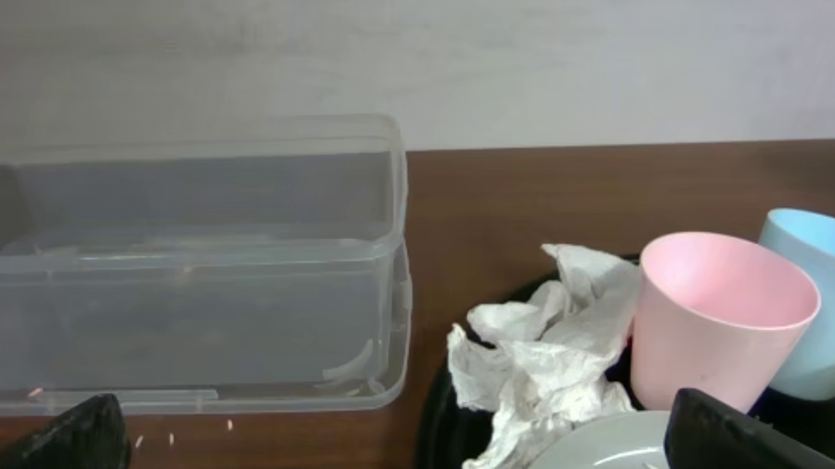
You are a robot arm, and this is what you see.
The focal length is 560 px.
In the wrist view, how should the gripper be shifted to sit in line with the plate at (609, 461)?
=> right: 10.0cm, down: 14.8cm
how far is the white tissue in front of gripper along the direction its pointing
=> about 15.0cm
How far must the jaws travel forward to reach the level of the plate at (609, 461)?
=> about 11.9cm
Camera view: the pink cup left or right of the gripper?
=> right
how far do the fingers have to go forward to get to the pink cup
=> about 17.9cm
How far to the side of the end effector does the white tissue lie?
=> right: 6.6cm
